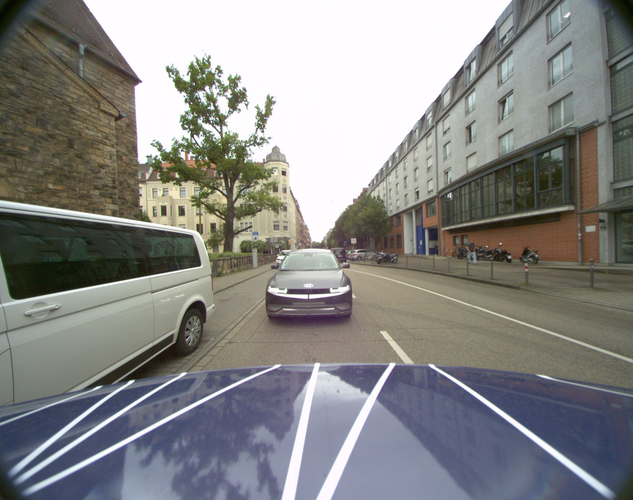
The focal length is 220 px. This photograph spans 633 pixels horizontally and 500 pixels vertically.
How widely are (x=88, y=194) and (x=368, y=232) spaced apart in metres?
40.5

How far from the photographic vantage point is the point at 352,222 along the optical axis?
44830 millimetres

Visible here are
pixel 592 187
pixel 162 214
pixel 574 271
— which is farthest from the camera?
pixel 162 214

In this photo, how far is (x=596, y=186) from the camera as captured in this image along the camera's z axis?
11.2 m

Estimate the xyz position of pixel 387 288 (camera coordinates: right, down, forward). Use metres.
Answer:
(3.02, 1.54, 9.61)

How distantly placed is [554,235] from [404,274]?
885cm

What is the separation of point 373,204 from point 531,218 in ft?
77.4

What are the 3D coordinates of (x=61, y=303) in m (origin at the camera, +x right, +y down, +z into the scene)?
(-2.02, 0.40, 1.75)

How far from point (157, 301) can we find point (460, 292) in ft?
30.8

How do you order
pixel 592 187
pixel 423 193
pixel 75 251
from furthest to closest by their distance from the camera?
pixel 423 193
pixel 592 187
pixel 75 251

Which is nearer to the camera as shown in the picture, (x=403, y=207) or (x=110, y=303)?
(x=110, y=303)

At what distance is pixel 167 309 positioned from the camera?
112 inches

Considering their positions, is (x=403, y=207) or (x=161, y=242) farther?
(x=403, y=207)

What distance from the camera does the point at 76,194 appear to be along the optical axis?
24.3ft

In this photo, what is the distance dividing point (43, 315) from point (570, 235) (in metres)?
19.5

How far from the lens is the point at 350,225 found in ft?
168

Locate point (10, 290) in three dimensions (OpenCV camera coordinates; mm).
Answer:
(-1935, 242, 1402)

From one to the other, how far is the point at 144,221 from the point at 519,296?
68.7 feet

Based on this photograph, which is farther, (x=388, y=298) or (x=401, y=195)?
(x=401, y=195)

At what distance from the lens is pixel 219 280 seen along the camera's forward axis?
12.1 meters

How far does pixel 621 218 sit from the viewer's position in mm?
10924

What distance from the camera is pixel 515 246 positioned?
15883mm

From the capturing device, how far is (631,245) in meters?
10.9
